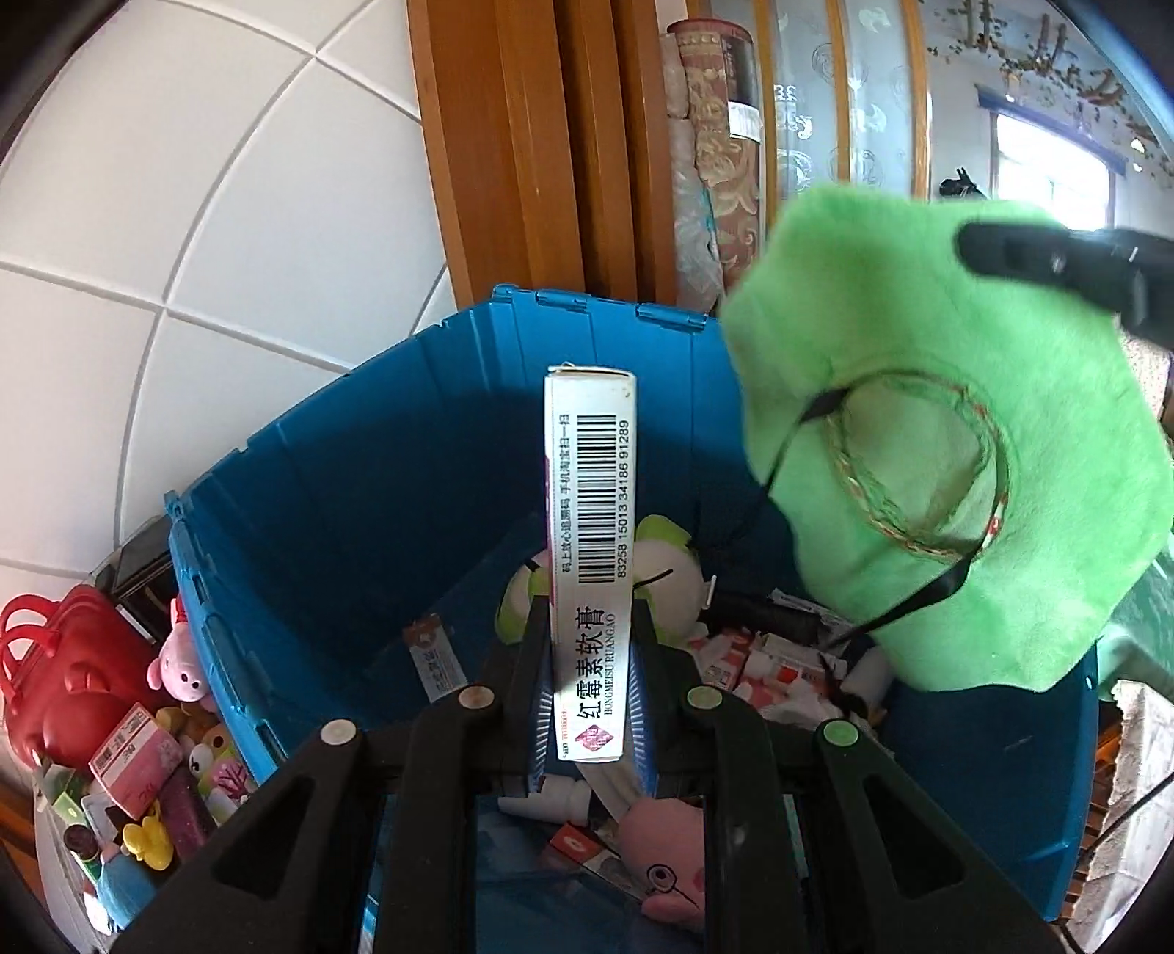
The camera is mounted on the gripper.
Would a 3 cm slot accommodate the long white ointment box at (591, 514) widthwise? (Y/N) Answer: Y
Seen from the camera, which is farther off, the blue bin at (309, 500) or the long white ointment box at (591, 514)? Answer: The blue bin
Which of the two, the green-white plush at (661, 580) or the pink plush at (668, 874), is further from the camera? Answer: The green-white plush
